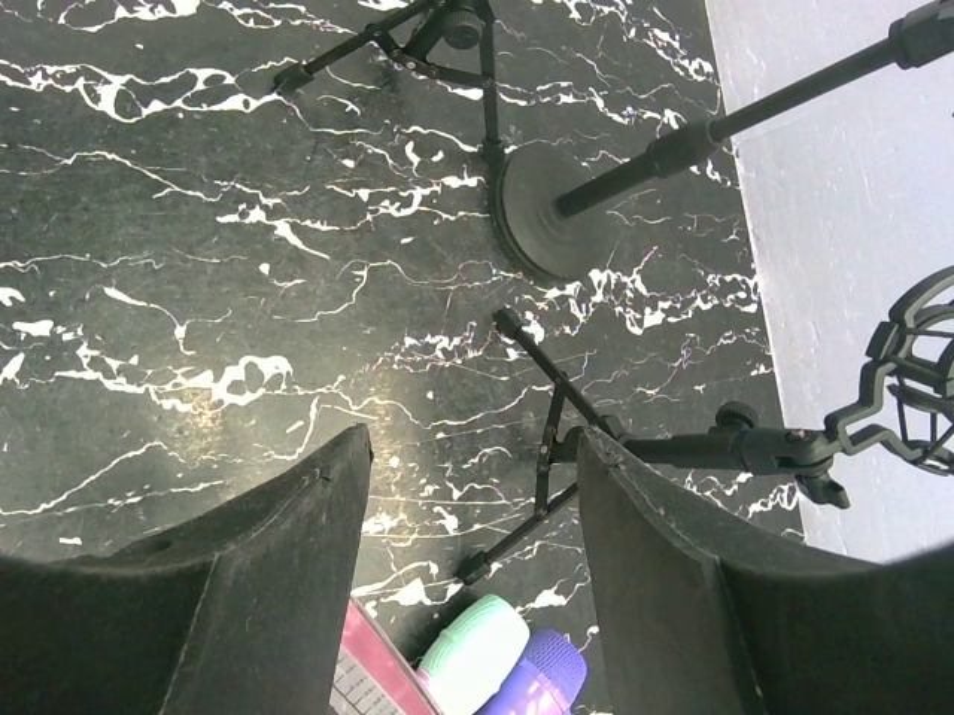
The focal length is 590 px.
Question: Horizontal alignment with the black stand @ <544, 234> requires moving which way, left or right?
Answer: Right, no doubt.

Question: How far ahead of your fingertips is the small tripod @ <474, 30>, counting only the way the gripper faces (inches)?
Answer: Around 10.4 in forward.

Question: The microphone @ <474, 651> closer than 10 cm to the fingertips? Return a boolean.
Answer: false

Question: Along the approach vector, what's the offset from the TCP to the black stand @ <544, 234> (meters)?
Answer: Still 0.269 m.

